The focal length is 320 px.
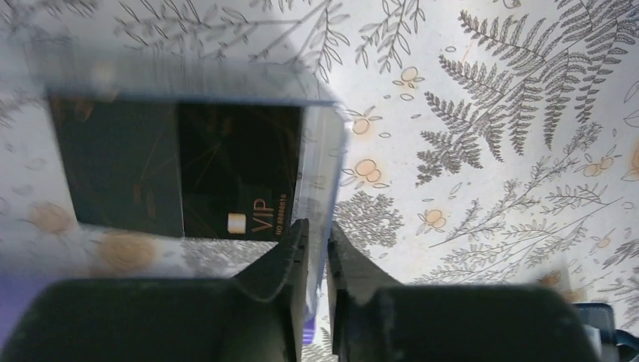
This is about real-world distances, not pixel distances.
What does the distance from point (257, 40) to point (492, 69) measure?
0.379 ft

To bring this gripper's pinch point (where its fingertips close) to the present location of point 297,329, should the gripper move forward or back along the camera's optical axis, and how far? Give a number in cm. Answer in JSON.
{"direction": "back", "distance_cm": 6.7}

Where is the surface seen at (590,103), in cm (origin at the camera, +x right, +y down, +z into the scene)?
(15.1, -4.5, 17.9)

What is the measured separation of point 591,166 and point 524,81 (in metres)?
0.086

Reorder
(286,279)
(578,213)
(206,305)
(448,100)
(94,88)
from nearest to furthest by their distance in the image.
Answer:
(206,305), (286,279), (94,88), (448,100), (578,213)

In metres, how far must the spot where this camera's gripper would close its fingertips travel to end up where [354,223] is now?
0.051

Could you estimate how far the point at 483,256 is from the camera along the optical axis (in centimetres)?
22.8

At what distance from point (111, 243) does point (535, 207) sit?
0.260 meters

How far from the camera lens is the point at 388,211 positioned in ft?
0.640

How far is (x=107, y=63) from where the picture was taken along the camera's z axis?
0.136 metres

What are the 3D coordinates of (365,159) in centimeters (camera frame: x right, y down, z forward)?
(2.4, -1.3, 17.5)

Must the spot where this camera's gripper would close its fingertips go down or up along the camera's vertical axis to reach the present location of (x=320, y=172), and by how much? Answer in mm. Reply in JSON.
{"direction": "up", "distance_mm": 25}

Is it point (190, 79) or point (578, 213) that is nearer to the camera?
point (190, 79)

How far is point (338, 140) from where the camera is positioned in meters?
0.173

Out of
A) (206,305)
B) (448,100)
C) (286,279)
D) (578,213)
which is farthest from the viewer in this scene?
(578,213)

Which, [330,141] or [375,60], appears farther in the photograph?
[330,141]

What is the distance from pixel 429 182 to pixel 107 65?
170 mm

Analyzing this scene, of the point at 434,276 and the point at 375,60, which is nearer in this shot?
the point at 375,60

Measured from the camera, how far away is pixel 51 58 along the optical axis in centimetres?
13.1

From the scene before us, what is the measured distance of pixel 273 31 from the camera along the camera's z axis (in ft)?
0.452

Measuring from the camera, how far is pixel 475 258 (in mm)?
228

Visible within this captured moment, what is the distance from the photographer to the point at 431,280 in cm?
23.2

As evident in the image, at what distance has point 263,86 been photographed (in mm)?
155

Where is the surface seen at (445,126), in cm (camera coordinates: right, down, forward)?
(6.7, -3.1, 17.3)

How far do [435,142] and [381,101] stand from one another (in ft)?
0.133

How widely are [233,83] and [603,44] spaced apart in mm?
187

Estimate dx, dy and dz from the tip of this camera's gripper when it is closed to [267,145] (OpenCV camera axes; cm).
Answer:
(-2.5, -3.9, 1.7)
